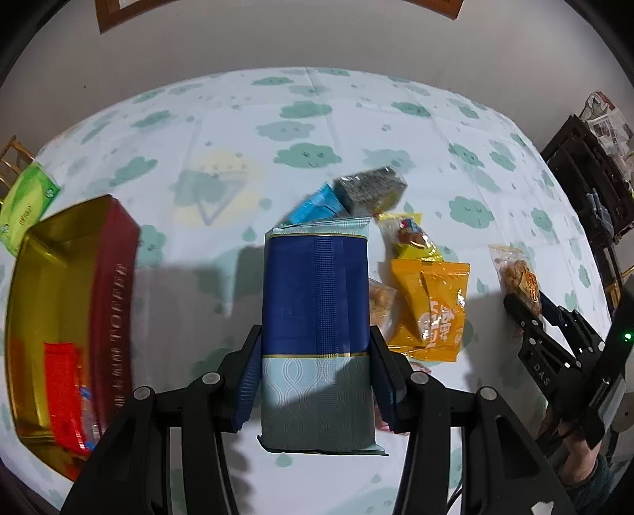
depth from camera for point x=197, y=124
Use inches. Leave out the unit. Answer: 9.8
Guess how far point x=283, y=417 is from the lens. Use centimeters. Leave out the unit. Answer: 8.4
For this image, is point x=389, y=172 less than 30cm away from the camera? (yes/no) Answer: yes
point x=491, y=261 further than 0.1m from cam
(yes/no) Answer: yes
